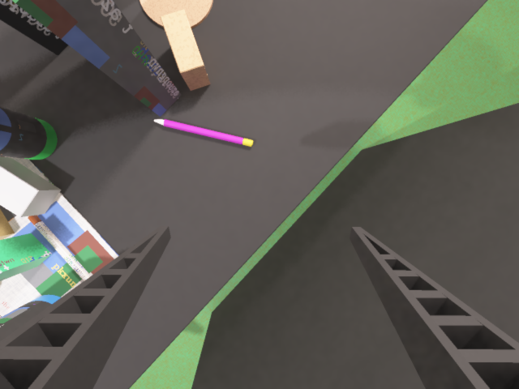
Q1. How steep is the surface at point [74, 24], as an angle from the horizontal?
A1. 90°.

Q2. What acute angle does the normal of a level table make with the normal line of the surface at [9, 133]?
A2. 90°.

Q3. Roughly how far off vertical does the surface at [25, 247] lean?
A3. 0°.

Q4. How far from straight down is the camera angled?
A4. 4°.

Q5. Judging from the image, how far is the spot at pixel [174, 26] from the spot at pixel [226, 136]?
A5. 12.8 centimeters.

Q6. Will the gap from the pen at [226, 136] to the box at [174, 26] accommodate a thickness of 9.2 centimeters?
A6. No.

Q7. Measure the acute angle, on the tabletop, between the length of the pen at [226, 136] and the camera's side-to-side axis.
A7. 13°.

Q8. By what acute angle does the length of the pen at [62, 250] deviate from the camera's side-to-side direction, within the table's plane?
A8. 52°.

